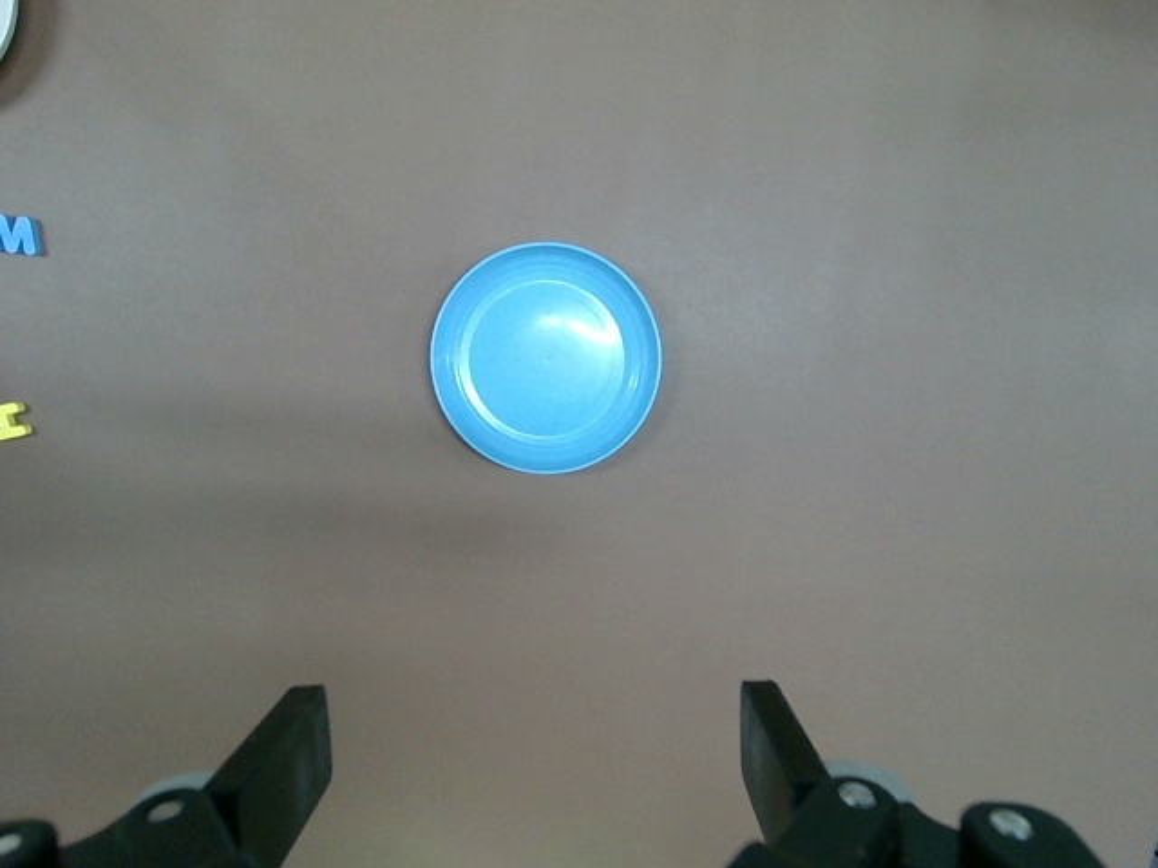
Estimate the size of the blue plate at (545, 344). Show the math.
Physical size ≈ 19.7 cm
Opposite edges: (431, 358), (661, 358)
Apparent size = 661 - 431 = 230 px
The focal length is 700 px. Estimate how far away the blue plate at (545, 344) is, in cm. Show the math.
Distance = focal length · physical size / apparent size = 700 · 19.7 / 230 = 60.0 cm
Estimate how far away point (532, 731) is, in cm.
66.6
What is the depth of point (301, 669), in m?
0.650
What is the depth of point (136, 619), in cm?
63.9
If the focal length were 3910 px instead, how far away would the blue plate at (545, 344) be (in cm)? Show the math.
Distance = focal length · physical size / apparent size = 3910 · 19.7 / 230 = 334.9 cm
